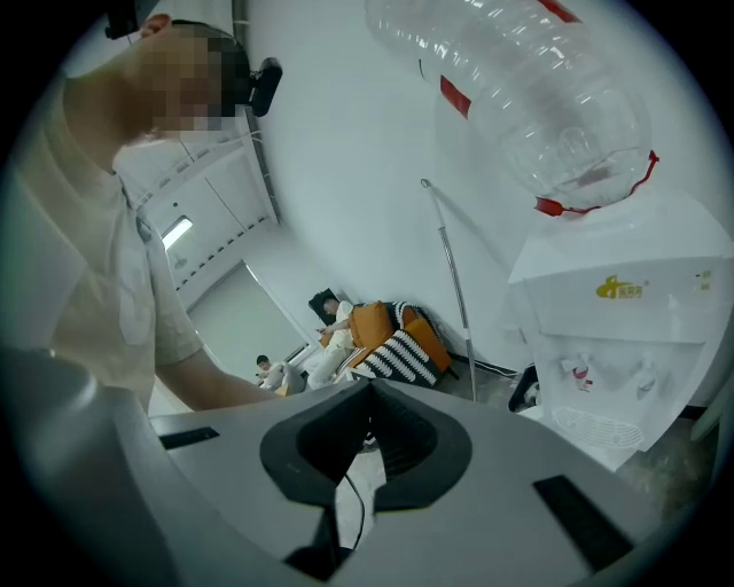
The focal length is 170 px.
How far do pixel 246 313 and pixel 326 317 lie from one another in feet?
5.97

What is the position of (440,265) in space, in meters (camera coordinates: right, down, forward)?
(0.308, -0.130, 0.721)

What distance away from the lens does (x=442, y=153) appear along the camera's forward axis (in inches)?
15.71

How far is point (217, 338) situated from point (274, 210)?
108.08 inches

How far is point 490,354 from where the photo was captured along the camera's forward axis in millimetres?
819

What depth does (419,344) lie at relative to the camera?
936 mm

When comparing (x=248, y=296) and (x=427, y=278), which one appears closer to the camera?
(x=427, y=278)

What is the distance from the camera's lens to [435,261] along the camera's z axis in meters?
0.74

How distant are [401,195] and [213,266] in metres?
3.74

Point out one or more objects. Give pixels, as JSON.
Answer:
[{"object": "dispenser", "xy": [621, 331]}]

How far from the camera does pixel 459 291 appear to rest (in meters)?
0.54

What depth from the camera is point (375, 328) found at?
3.708 feet

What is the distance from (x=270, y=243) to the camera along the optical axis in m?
3.01

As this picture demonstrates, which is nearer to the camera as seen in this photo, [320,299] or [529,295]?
[529,295]

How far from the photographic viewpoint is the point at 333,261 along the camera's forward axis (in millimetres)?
2082

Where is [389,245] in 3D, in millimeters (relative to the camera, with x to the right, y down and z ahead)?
(106, -273, 937)

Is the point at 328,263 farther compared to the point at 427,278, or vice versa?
the point at 328,263

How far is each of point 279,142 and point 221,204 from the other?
1545 millimetres
